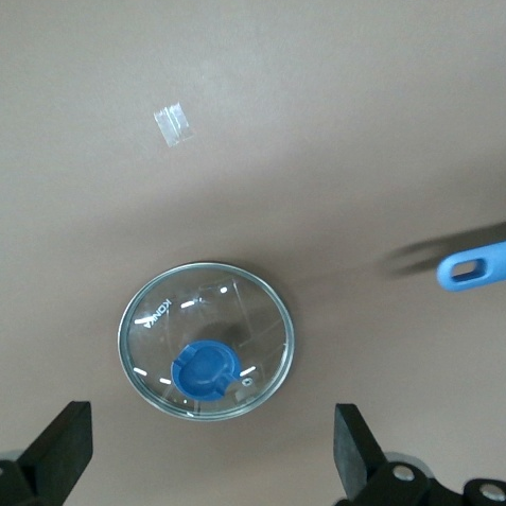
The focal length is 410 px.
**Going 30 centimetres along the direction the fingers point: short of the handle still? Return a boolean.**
false

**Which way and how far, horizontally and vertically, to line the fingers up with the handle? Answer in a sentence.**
The lateral and vertical move bringing the gripper in line with the handle is 19.4 centimetres right and 4.1 centimetres up.

